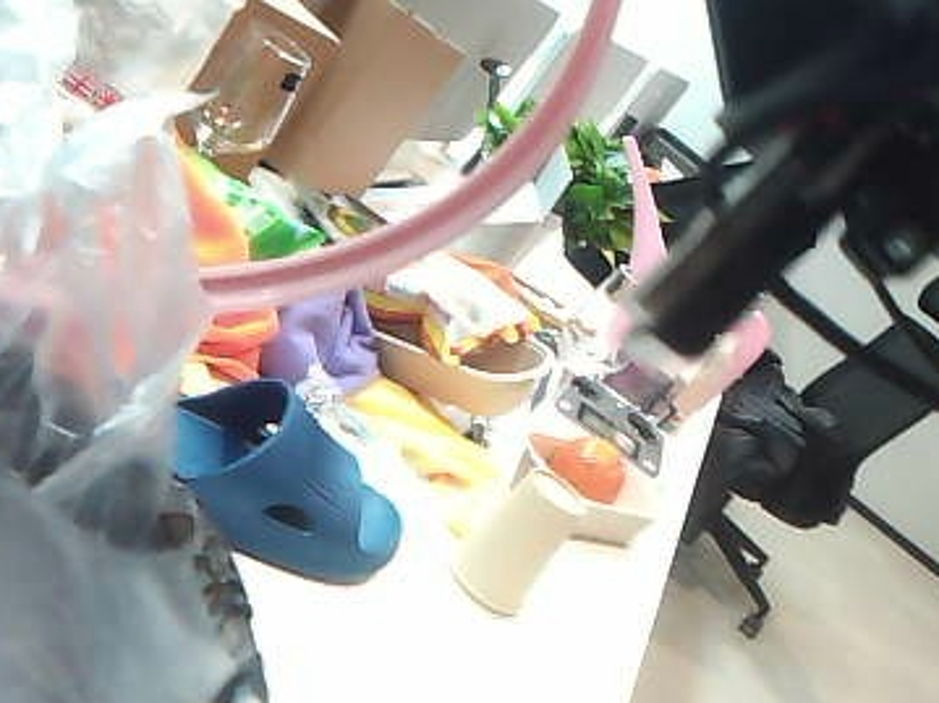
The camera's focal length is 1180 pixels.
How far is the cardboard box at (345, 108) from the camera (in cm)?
134.4
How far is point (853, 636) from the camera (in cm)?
387.7
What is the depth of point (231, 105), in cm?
102.6
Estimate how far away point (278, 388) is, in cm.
81.6
